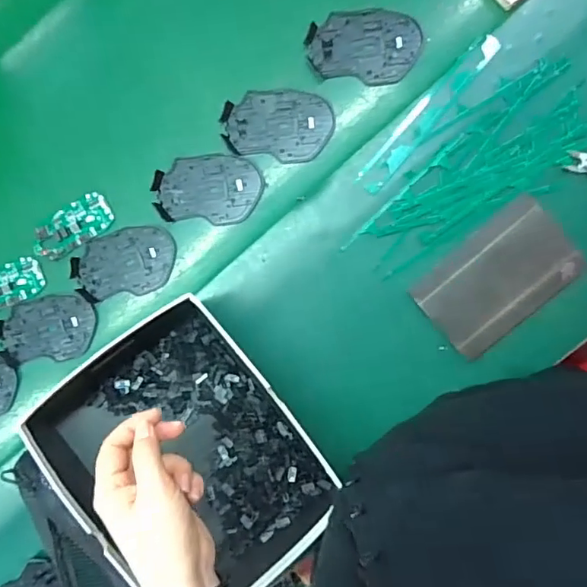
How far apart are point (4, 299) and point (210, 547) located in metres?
0.39

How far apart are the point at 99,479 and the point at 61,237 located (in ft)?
1.00

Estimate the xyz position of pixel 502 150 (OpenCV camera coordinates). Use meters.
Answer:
(0.207, -0.141, 0.522)

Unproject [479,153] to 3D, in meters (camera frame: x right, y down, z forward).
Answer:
(0.184, -0.138, 0.522)

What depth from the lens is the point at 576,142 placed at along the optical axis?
0.52 metres

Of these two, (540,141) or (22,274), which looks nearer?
(540,141)

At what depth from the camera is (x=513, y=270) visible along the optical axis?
52.4 cm

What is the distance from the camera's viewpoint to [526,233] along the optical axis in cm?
51.7

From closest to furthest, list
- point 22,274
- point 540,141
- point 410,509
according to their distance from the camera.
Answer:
point 410,509 → point 540,141 → point 22,274

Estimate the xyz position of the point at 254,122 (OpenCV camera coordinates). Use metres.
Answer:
(-0.042, -0.181, 0.552)

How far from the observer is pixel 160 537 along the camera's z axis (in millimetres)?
345

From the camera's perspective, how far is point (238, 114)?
1.815 ft

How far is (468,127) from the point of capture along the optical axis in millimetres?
523

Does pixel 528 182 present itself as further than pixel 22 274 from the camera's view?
No

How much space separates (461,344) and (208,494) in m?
0.31

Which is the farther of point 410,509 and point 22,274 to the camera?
point 22,274

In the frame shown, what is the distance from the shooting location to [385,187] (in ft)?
1.75

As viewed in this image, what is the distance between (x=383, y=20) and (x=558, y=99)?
0.19m

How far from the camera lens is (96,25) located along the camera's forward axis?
591 mm

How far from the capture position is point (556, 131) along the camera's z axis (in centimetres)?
51.7

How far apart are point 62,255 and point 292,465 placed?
0.34 metres

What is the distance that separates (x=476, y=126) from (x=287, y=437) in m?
0.37

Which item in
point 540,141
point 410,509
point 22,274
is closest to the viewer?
point 410,509
